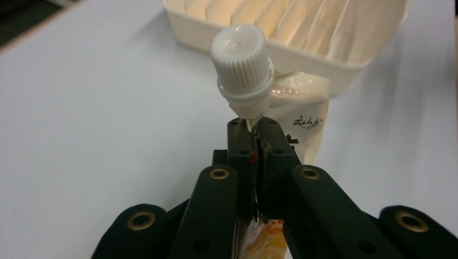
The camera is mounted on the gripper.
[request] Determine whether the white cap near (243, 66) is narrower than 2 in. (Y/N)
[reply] Y.
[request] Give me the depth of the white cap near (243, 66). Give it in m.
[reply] ~0.077 m.
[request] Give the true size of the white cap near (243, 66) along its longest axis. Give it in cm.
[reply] ~4.1 cm.
